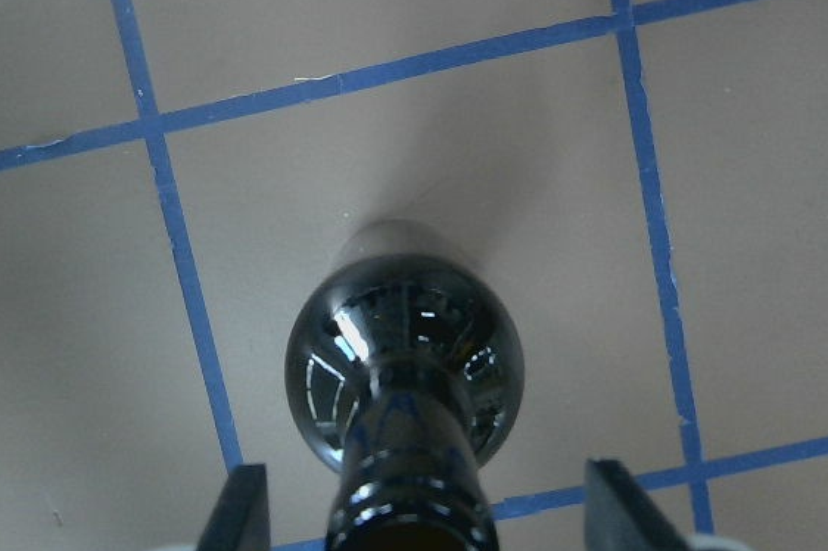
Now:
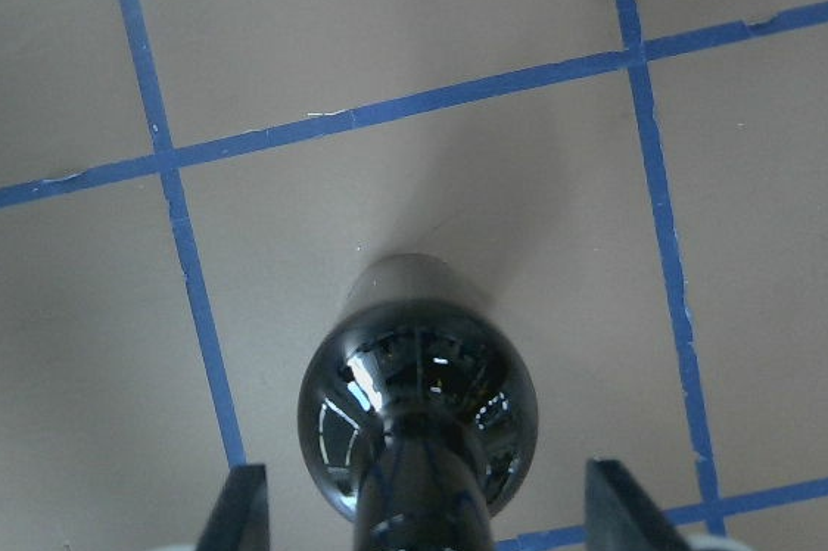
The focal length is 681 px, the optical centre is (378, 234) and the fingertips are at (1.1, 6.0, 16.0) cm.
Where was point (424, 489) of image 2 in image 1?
[410, 429]
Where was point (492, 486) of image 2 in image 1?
[478, 439]
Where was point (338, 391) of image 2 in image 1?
[324, 345]
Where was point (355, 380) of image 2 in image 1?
[342, 334]
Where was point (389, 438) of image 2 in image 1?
[375, 385]
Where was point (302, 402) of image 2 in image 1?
[289, 359]
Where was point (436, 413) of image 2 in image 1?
[423, 361]
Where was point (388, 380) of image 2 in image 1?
[374, 332]
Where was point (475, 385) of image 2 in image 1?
[461, 338]
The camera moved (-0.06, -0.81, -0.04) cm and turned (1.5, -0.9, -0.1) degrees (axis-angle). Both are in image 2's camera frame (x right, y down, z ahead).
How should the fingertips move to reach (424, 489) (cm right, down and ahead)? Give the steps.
In image 1: (410, 429)
Lens distortion: small
With the camera's turn undone = (410, 429) rotated by (-1.5, 0.9, 0.1) degrees = (421, 449)
Parallax in y = 449 - 489 = -40 px
Pixels from centre = 449 - 234 = 215 px
Depth = (focal length * move down - pixels from centre * move ahead) / parallax = (681 * (-0.81) - 215 * (-0.04)) / (-40) = (-551.61 - (-8.6)) / (-40) = -543.01 / (-40) = 13.6 cm
Right of the camera = (x - centre x) * depth / focal length = (424 - 378) * 13.6 / 681 = 0.9 cm
Down from the camera = (y - centre y) * depth / focal length = (489 - 234) * 13.6 / 681 = 5.1 cm
From the fingertips = (right, down, depth) - fingertips = (0.9, 5.1, 13.6) - (1.1, 6.0, 16.0) = (-0.2, -0.9, -2.4) cm
If I closed now, would that point be between the fingertips? maybe
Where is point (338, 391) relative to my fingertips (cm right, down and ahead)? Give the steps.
In image 1: (324, 345)
Lens distortion: small
With the camera's turn undone = (324, 345) rotated by (-1.5, 0.9, 0.1) degrees = (334, 363)
Parallax in y = 363 - 391 = -28 px
Pixels from centre = 363 - 234 = 129 px
Depth = (focal length * move down - pixels from centre * move ahead) / parallax = (681 * (-0.81) - 129 * (-0.04)) / (-28) = (-551.61 - (-5.16)) / (-28) = -546.45 / (-28) = 19.5 cm
Right of the camera = (x - centre x) * depth / focal length = (338 - 378) * 19.5 / 681 = -1.1 cm
Down from the camera = (y - centre y) * depth / focal length = (391 - 234) * 19.5 / 681 = 4.5 cm
From the fingertips = (right, down, depth) - fingertips = (-1.1, 4.5, 19.5) - (1.1, 6.0, 16.0) = (-2.2, -1.5, 3.5) cm
If I closed now, would that point be between the fingertips? no
